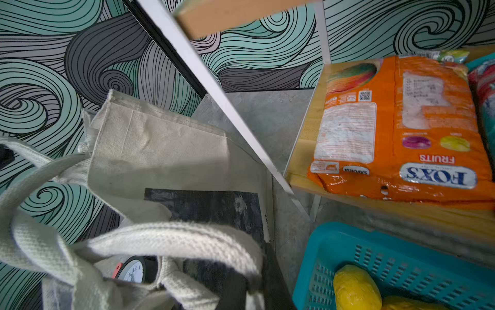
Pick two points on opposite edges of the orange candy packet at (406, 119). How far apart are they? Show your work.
Physical size ≈ 13.7 cm
Endpoints: (399, 201), (413, 56)
Apparent size = √((413 − 399)² + (201 − 56)²) = 146 px
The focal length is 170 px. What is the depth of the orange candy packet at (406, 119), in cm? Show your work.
Distance from the camera = focal length × physical size / apparent size = 170 × 13.7 / 146 = 16.0 cm
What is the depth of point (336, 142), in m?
0.180
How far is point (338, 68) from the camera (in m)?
0.254
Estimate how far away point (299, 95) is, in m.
0.504
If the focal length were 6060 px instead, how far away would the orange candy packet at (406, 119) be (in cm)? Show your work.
Distance from the camera = focal length × physical size / apparent size = 6060 × 13.7 / 146 = 568.6 cm
